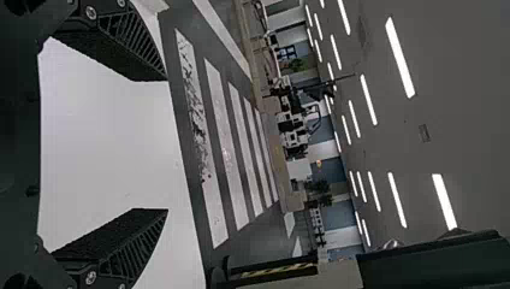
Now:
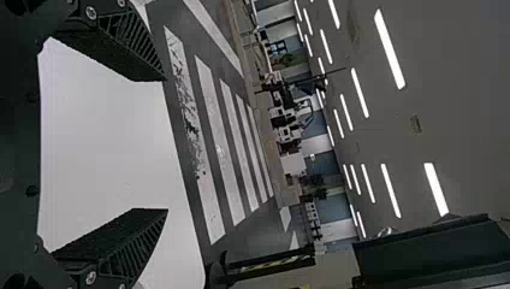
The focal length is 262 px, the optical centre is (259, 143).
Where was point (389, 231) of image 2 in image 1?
[394, 244]
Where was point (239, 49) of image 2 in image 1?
[249, 54]
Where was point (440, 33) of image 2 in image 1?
[452, 42]
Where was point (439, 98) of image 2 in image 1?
[449, 108]
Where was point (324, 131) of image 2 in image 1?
[331, 137]
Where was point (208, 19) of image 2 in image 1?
[219, 24]
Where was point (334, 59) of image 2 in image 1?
[344, 65]
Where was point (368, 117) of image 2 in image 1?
[376, 124]
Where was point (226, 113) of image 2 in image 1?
[233, 117]
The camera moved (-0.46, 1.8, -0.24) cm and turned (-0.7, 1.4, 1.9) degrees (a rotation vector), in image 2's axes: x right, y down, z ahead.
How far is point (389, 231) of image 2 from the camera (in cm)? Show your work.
In image 1: (394, 244)
Lens distortion: small
Corrected for the turn = (394, 244) rotated by (0.7, -1.4, -1.9) degrees = (389, 235)
Parallax in y = 235 - 231 = 4 px, too small to triangulate
Depth ~ 163.7 cm
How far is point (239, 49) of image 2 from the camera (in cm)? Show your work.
In image 1: (249, 54)
Lens distortion: small
Corrected for the turn = (249, 54) rotated by (0.7, -1.4, -1.9) degrees = (240, 51)
Parallax in y = 51 - 49 = 2 px, too small to triangulate
Depth ~ 684.8 cm
